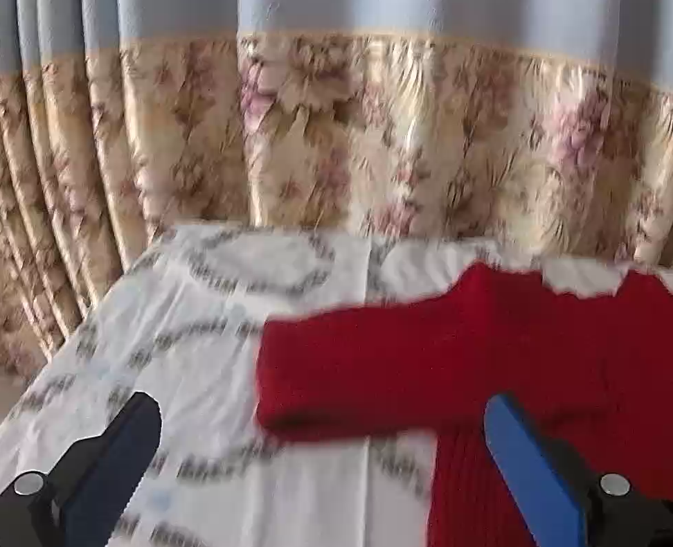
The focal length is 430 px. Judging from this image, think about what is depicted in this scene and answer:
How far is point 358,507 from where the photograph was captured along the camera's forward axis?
0.24 m

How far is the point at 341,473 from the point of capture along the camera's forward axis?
0.26 meters

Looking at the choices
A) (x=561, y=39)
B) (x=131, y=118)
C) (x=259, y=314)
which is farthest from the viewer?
(x=131, y=118)

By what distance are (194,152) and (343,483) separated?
1.966 feet

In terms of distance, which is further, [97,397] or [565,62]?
[565,62]

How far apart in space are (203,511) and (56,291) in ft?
2.65

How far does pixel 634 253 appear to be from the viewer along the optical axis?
588 millimetres

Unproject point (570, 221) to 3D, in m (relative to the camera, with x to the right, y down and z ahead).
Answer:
(0.347, -0.078, 0.565)

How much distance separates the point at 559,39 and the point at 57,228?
3.065ft

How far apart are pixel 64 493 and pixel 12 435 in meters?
0.29

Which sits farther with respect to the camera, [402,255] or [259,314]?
[402,255]

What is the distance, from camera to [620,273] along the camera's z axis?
0.48 meters

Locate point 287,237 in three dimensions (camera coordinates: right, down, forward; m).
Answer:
(-0.060, -0.044, 0.522)

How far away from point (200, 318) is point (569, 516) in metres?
0.37

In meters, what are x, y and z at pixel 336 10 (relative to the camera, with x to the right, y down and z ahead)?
(0.003, -0.388, 0.545)

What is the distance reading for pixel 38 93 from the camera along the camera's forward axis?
1.895ft

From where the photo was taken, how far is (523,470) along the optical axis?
8.9cm

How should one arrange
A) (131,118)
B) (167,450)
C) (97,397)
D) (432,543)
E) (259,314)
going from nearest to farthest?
(432,543)
(167,450)
(97,397)
(259,314)
(131,118)

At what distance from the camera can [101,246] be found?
74.4cm

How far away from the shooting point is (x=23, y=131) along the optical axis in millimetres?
624

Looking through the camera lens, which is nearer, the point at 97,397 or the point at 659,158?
the point at 97,397

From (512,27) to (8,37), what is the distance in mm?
857

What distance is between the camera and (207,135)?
0.69m
